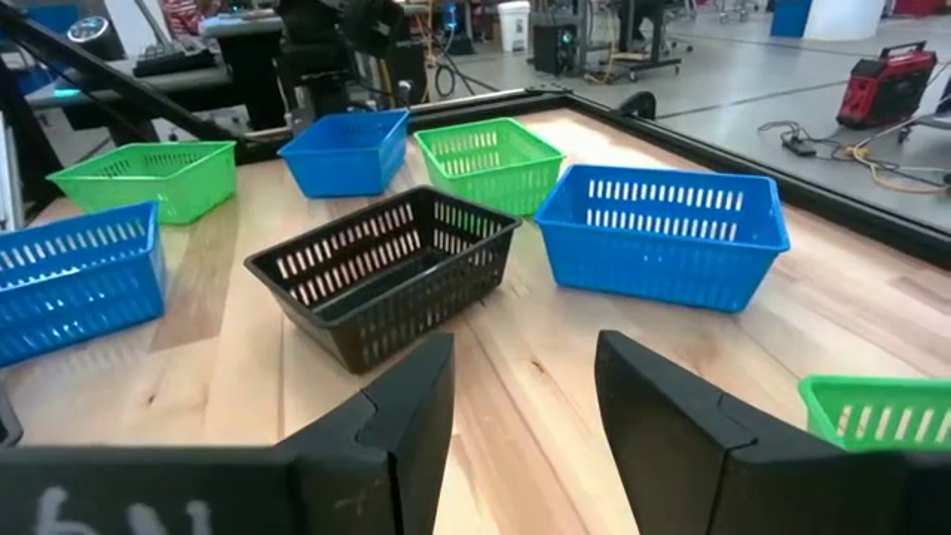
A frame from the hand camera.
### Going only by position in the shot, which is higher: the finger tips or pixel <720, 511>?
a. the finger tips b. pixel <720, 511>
a.

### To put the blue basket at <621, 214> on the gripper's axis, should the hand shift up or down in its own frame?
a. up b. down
b.

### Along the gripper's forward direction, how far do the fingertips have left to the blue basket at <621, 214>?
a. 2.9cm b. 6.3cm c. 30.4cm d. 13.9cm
c.

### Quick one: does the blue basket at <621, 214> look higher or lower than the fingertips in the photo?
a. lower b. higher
b.

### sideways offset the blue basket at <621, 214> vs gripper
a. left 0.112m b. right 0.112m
b.

